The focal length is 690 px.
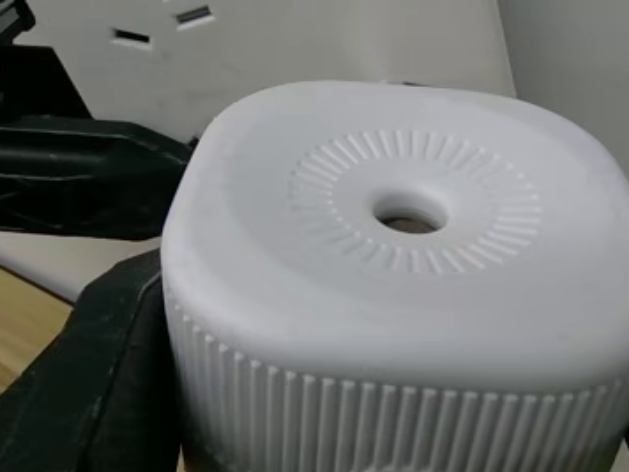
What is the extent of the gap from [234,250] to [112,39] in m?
0.080

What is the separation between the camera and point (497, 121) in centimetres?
9.7

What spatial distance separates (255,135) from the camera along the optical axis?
0.090 meters

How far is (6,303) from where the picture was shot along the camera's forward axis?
0.485 m

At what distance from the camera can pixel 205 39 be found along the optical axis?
0.132 meters

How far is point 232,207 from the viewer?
0.249 ft

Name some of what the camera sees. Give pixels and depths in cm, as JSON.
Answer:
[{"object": "heater", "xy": [414, 310], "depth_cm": 6.6}]

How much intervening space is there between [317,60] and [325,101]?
3.9 centimetres

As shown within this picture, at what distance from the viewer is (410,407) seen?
0.212ft

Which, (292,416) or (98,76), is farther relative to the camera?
(98,76)

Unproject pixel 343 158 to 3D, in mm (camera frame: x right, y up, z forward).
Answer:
(4, 10, 89)

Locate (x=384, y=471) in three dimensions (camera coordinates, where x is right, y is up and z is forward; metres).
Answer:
(0.007, -0.023, 0.069)

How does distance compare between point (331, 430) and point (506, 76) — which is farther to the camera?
point (506, 76)

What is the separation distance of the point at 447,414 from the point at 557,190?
35mm

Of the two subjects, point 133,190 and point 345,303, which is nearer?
point 345,303

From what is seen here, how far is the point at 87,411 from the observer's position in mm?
63

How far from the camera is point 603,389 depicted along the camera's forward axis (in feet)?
0.218

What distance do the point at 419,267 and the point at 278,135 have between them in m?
0.030
